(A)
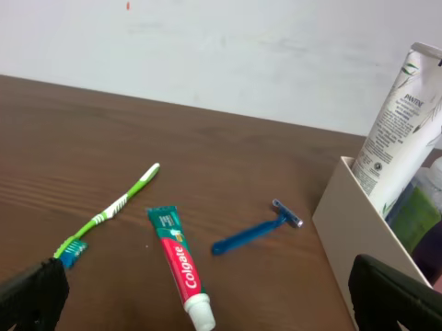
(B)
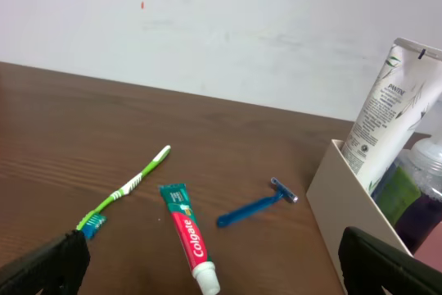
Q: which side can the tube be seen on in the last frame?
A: right
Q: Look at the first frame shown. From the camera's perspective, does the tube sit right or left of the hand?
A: right
